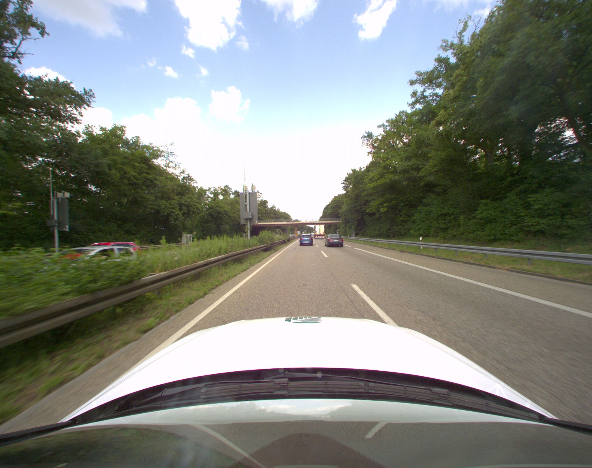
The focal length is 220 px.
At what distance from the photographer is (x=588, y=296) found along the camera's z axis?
17.0 feet

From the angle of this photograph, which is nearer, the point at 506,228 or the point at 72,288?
the point at 72,288

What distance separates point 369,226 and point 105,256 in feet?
133

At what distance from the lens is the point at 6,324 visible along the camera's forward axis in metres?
2.19

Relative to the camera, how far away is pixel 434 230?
810 inches

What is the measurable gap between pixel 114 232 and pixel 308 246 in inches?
842

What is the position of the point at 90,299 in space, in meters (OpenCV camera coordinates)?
(-2.92, 0.92, 3.09)

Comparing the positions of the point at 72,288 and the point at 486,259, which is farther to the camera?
the point at 486,259

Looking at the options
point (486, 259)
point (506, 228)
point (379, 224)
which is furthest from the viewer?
point (379, 224)

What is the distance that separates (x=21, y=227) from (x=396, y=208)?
3381cm

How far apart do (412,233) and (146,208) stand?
31084 mm

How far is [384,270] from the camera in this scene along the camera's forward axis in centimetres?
901

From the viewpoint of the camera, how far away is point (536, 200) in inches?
456

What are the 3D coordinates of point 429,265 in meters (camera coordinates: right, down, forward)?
(6.10, 1.51, 10.42)

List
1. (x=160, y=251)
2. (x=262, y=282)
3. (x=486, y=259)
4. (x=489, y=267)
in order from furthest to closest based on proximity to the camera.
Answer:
(x=486, y=259), (x=489, y=267), (x=262, y=282), (x=160, y=251)

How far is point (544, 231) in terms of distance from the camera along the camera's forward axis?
442 inches

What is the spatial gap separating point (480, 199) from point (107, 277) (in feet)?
78.1

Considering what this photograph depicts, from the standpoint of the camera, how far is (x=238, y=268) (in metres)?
9.10

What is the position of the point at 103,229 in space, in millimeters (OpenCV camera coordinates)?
(-20059, -328, 22603)

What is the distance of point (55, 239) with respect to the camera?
54.6 feet

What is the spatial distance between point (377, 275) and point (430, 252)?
30.6ft

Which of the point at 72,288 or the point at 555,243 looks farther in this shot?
the point at 555,243

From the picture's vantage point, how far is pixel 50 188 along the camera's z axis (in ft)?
57.7
